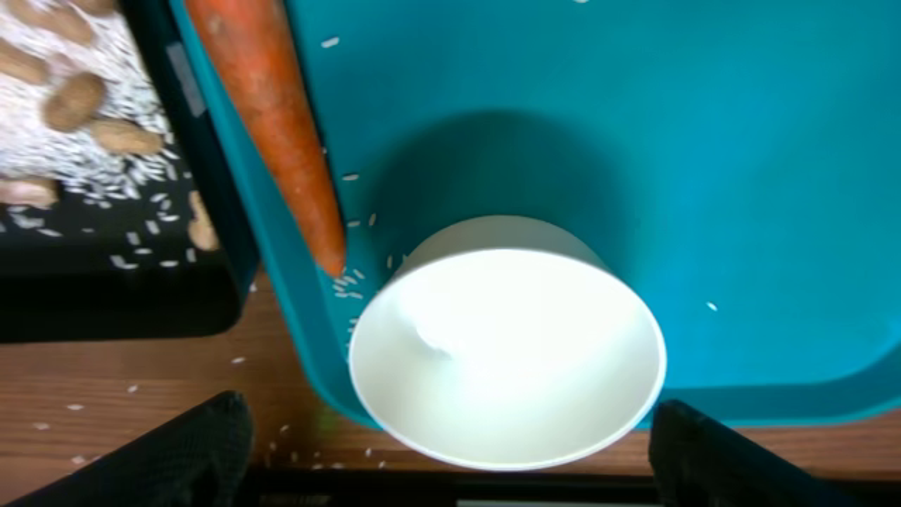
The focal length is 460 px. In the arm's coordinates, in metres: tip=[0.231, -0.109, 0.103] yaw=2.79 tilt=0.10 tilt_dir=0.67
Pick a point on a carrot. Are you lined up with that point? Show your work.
Carrot: at (242, 26)
Where the gripper would land: (460, 250)
Gap right in the image: about -0.066 m
Gap up in the image: about 0.067 m
Image right, in the arm's axes = (cos(yaw), sin(yaw)) = (cos(2.79), sin(2.79)) = (-0.939, 0.344)
Image up, in the arm's axes = (-sin(yaw), cos(yaw)) = (-0.344, -0.939)
Move = gap right * image right + gap up * image up = -0.066 * (-0.939, 0.344) + 0.067 * (-0.344, -0.939) = (0.039, -0.086) m
New position = tip + move = (0.231, -0.109) + (0.039, -0.086) = (0.270, -0.195) m
Distance to move = sqrt(0.039^2 + (-0.086)^2) = 0.094 m
Lined up (within 0.02 m)? 0.094 >= 0.02, so no
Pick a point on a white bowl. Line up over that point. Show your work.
White bowl: at (508, 352)
Where the gripper would land: (460, 250)
Gap right in the image: about 0.023 m
Gap up in the image: about -0.080 m
Image right, in the arm's axes = (cos(yaw), sin(yaw)) = (cos(2.79), sin(2.79)) = (-0.939, 0.344)
Image up, in the arm's axes = (-sin(yaw), cos(yaw)) = (-0.344, -0.939)
Move = gap right * image right + gap up * image up = 0.023 * (-0.939, 0.344) + (-0.080) * (-0.344, -0.939) = (0.006, 0.083) m
New position = tip + move = (0.231, -0.109) + (0.006, 0.083) = (0.237, -0.026) m
Distance to move = sqrt(0.006^2 + 0.083^2) = 0.083 m
Lined up already (within 0.02 m)? 0.083 >= 0.02, so no
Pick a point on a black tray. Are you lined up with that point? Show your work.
Black tray: at (73, 297)
Where the gripper would land: (460, 250)
Gap right in the image: about -0.192 m
Gap up in the image: about -0.057 m
Image right, in the arm's axes = (cos(yaw), sin(yaw)) = (cos(2.79), sin(2.79)) = (-0.939, 0.344)
Image up, in the arm's axes = (-sin(yaw), cos(yaw)) = (-0.344, -0.939)
Move = gap right * image right + gap up * image up = -0.192 * (-0.939, 0.344) + (-0.057) * (-0.344, -0.939) = (0.200, -0.013) m
New position = tip + move = (0.231, -0.109) + (0.200, -0.013) = (0.431, -0.122) m
Distance to move = sqrt(0.200^2 + (-0.013)^2) = 0.200 m
Lined up (within 0.02 m)? 0.200 >= 0.02, so no
